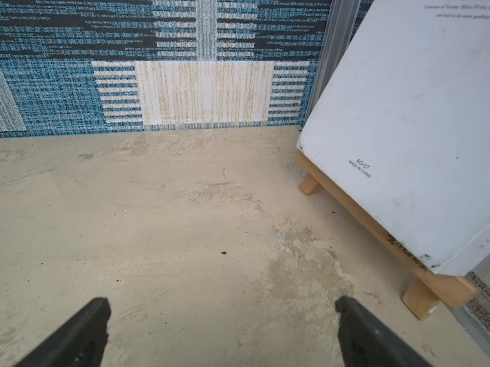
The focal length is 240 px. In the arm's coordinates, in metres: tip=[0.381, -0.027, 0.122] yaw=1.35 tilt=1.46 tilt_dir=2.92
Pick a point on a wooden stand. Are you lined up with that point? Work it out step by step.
Wooden stand: at (445, 287)
Where the gripper would land, going straight down: below the picture
Offset right in the picture ≈ 0.161 m
Offset up in the picture ≈ 0.054 m
Picture right, in the arm's axes = (cos(yaw), sin(yaw)) = (cos(1.35), sin(1.35)) = (0.219, 0.976)
Picture up, in the arm's axes = (-sin(yaw), cos(yaw)) = (-0.976, 0.219)
Move = offset right × picture right + offset up × picture up = 0.161 × (0.219, 0.976) + 0.054 × (-0.976, 0.219) = (-0.017, 0.169) m
Goal = tip + move = (0.381, -0.027) + (-0.017, 0.169) = (0.364, 0.142) m
Length of the move = √((-0.017)² + 0.169²) = 0.170 m
Lined up (within 0.02 m)? 0.170 ≥ 0.02, so no
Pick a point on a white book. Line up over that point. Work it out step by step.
White book: at (438, 115)
Where the gripper would land, going straight down: below the picture
Offset right in the picture ≈ 0.157 m
Offset up in the picture ≈ 0.122 m
Picture right, in the arm's axes = (cos(yaw), sin(yaw)) = (cos(1.35), sin(1.35)) = (0.219, 0.976)
Picture up, in the arm's axes = (-sin(yaw), cos(yaw)) = (-0.976, 0.219)
Move = offset right × picture right + offset up × picture up = 0.157 × (0.219, 0.976) + 0.122 × (-0.976, 0.219) = (-0.085, 0.180) m
Goal = tip + move = (0.381, -0.027) + (-0.085, 0.180) = (0.296, 0.153) m
Length of the move = √((-0.085)² + 0.180²) = 0.199 m
Lined up already (within 0.02 m)? 0.199 ≥ 0.02, so no
